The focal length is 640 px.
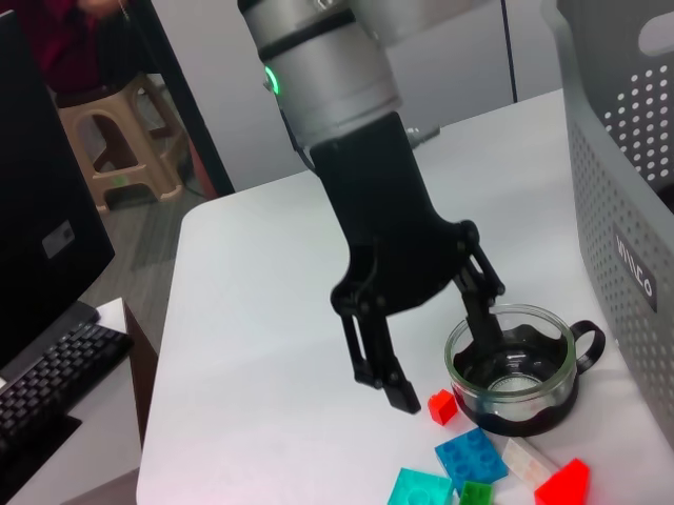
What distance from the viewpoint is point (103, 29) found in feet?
7.533

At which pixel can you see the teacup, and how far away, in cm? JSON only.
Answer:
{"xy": [513, 367], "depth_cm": 41.8}

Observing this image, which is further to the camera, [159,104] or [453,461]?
[159,104]

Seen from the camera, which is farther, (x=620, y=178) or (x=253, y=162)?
(x=253, y=162)

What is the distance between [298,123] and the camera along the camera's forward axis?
297mm

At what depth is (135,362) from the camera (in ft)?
2.929

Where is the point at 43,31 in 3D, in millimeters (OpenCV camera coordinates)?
(-1043, -788, 2243)

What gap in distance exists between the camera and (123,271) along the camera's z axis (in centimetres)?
223.3

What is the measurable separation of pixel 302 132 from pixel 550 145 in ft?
1.323

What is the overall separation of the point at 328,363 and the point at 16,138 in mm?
511

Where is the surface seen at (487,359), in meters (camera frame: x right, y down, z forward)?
(0.094, 0.067, 0.419)

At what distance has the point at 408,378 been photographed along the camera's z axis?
445 millimetres

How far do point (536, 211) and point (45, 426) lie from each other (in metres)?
0.634

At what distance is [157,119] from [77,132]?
44.4 centimetres

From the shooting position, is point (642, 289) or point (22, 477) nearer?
point (642, 289)

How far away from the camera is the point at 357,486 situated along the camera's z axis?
38.7 centimetres

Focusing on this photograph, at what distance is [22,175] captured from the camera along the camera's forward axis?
769 millimetres

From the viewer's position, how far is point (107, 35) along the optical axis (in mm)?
2314
